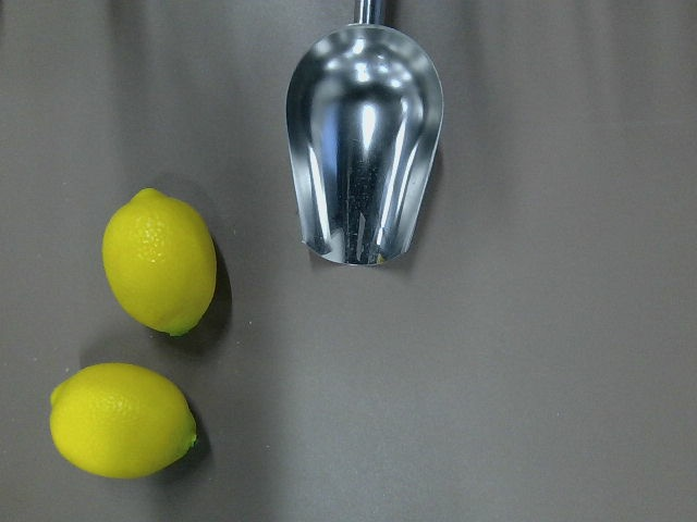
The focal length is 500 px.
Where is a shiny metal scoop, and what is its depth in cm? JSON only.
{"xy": [364, 103], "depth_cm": 31.4}
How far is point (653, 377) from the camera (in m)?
0.350
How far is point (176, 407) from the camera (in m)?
0.322
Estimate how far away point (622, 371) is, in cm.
35.0
